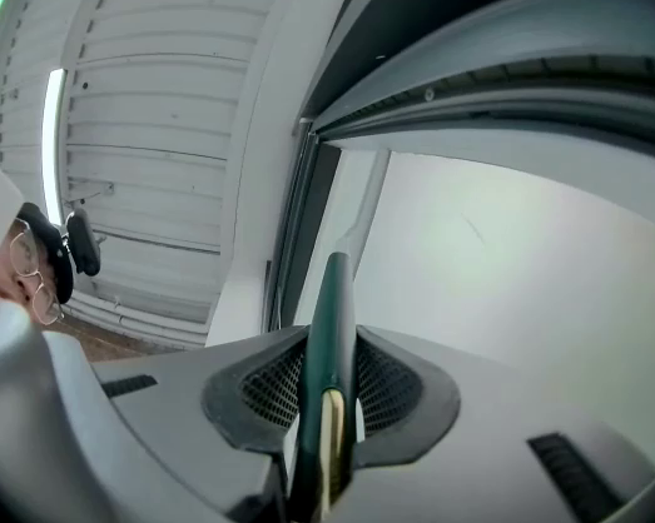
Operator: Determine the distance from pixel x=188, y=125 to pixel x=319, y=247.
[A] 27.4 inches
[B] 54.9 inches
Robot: B
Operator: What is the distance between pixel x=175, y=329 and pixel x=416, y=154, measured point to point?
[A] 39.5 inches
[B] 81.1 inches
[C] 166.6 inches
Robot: B
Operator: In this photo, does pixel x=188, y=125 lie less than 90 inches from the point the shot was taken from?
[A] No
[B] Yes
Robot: B
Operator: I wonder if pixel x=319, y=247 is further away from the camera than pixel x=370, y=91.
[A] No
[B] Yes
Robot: B
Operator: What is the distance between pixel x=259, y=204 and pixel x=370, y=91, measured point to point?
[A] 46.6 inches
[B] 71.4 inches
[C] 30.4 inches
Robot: A
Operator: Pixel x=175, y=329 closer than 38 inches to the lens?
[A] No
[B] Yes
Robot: A
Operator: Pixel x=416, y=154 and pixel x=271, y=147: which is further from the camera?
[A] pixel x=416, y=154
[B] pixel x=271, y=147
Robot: B
